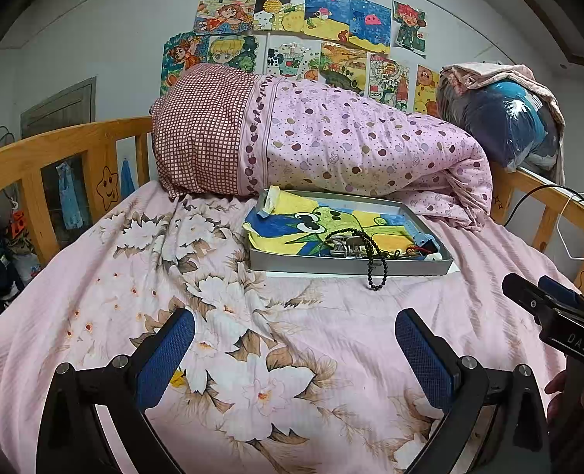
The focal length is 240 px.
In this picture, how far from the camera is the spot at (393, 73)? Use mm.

Its depth is about 1000 millimetres.

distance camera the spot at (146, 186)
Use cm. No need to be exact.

Roughly 50 centimetres from the viewpoint.

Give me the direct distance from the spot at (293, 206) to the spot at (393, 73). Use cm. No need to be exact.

Best guess: 112 centimetres.

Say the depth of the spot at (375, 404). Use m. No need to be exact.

Somewhere near 0.16 metres.

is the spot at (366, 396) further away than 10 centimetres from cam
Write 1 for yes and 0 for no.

1

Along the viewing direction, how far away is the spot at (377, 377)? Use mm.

Roughly 190 millimetres.

